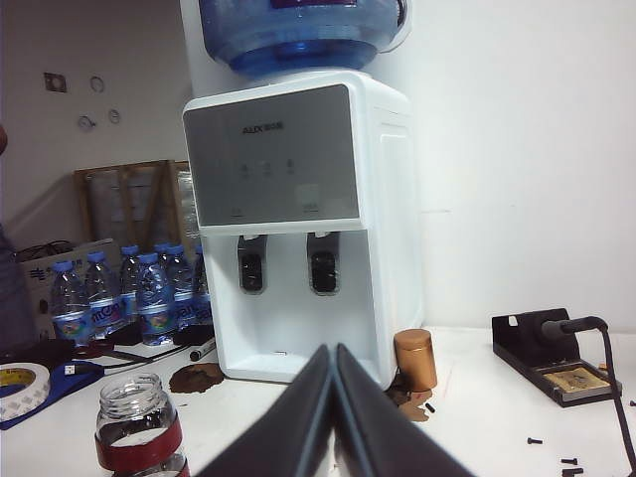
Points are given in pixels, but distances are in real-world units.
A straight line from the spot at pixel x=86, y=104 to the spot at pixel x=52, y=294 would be two hundred forty-one centimetres long.
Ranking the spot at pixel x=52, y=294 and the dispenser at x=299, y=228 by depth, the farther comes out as the spot at pixel x=52, y=294.
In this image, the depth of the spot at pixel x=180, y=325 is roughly eighty-six centimetres.
